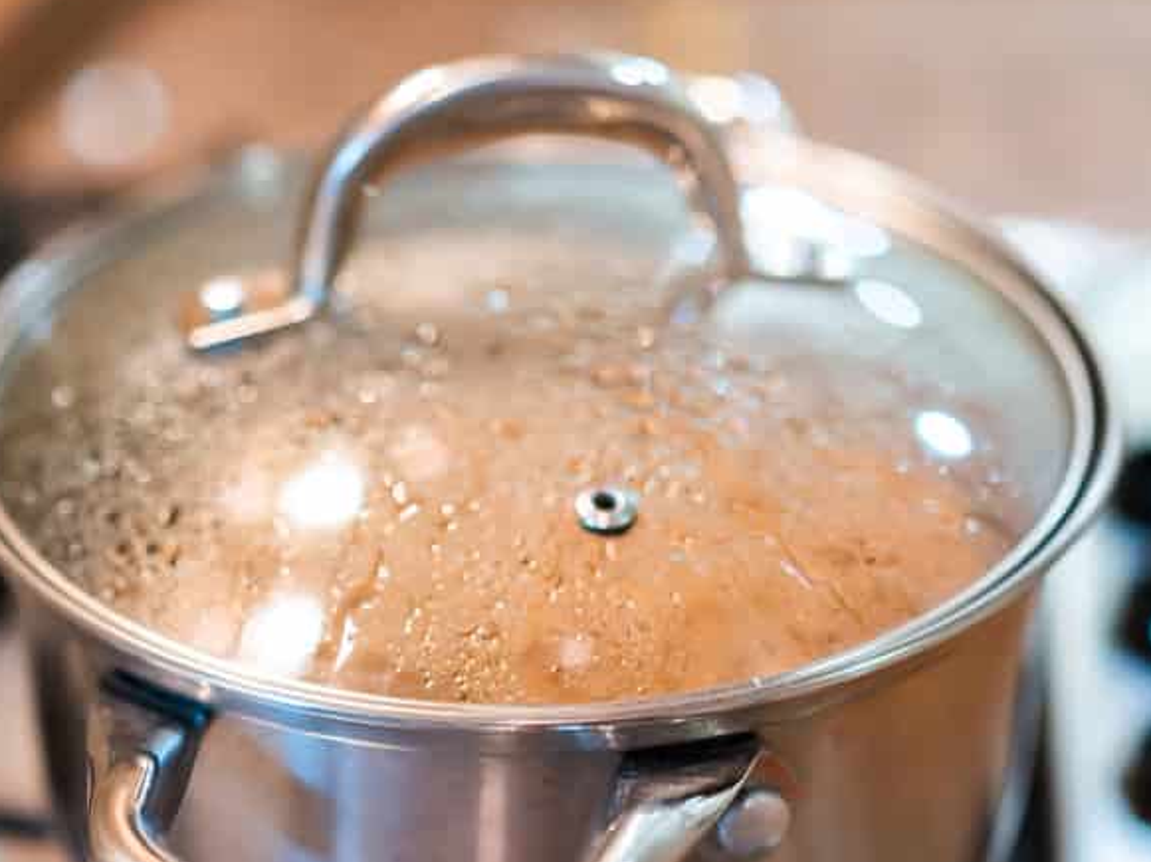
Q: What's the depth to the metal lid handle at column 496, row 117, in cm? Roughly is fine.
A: The depth is 51 cm.
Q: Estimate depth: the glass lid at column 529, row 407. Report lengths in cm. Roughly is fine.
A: Looks like 51 cm.
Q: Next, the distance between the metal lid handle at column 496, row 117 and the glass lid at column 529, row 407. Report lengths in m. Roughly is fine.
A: Roughly 0.05 m.
